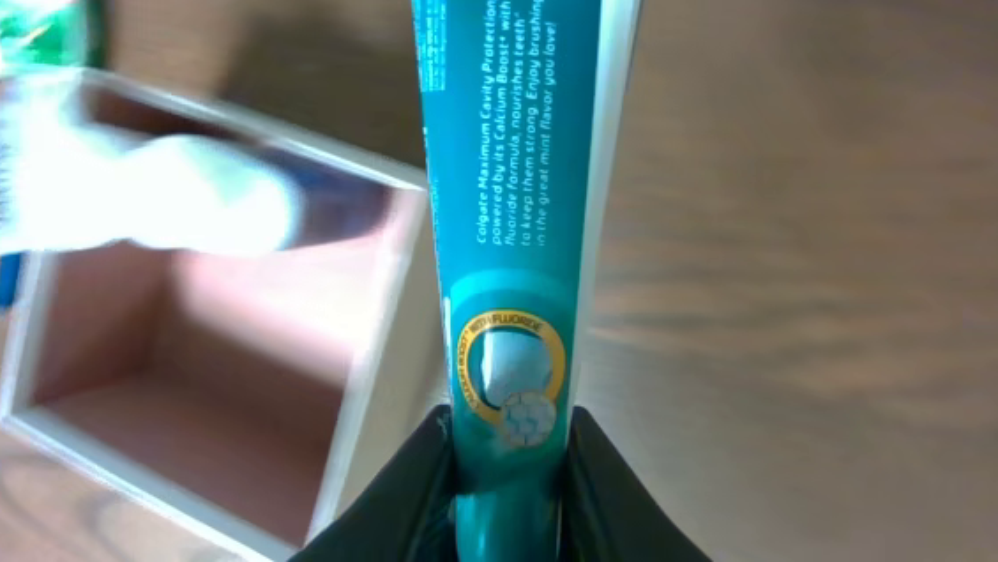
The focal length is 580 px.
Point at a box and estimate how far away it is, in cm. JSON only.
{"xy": [218, 379], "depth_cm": 37.0}
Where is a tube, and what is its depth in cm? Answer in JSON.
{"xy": [532, 144], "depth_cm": 6.2}
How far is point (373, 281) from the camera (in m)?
0.339
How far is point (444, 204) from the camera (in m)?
0.065
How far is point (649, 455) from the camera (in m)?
0.308
